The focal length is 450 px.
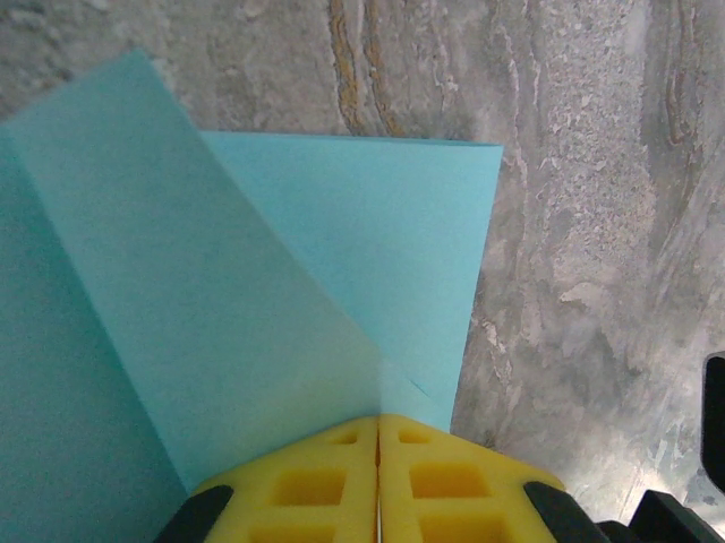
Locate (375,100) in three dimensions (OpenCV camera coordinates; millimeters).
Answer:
(1, -27, 70)

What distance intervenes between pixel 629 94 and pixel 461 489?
4.57 inches

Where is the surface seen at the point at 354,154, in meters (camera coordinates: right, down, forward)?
(-0.002, -0.018, 0.067)

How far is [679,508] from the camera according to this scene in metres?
0.143

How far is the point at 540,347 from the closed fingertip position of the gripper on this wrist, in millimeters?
67

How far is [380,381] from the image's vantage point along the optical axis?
8.7 cm

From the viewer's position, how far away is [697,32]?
0.465 feet

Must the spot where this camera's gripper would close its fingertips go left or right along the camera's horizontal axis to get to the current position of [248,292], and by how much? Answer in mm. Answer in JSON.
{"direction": "left", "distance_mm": 18}

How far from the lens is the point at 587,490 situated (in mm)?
217

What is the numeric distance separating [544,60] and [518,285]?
5.3 cm

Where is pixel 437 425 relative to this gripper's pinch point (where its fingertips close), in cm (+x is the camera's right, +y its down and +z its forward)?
(1.5, 0.2, 1.4)

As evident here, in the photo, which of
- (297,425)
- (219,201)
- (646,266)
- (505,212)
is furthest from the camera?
(646,266)

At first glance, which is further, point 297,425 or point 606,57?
point 606,57

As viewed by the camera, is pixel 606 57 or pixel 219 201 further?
pixel 606 57

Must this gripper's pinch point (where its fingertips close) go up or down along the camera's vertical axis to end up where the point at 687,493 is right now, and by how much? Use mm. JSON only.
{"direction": "down", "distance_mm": 205}

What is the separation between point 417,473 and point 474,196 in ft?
0.170

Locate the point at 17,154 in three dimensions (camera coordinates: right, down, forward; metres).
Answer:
(-0.034, -0.011, 0.042)

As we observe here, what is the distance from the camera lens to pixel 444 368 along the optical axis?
0.331ft

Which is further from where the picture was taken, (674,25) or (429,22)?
(674,25)

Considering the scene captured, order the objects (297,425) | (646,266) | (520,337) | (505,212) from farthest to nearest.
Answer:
(646,266), (520,337), (505,212), (297,425)

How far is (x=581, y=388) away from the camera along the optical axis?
16.8 cm

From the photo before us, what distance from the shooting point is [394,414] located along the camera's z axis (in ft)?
0.293

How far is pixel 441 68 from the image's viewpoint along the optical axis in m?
0.077

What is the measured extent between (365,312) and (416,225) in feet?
0.059

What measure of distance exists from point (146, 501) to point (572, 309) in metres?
0.127

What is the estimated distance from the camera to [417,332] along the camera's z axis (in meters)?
0.090

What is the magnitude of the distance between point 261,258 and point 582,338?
13.1cm
